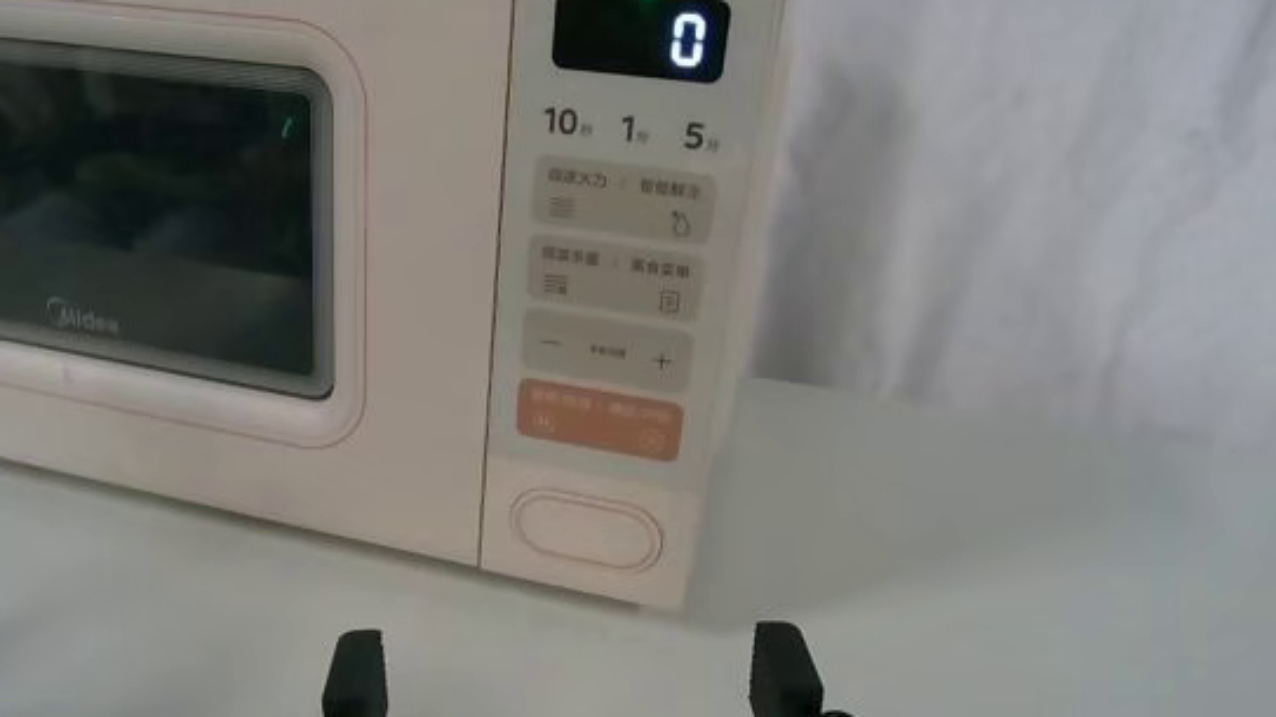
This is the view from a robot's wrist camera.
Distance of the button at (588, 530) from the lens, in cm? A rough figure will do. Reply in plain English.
The button at (588, 530) appears at a camera distance of 34 centimeters.

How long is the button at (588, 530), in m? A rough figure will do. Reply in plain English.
At its longest, the button at (588, 530) measures roughly 0.06 meters.

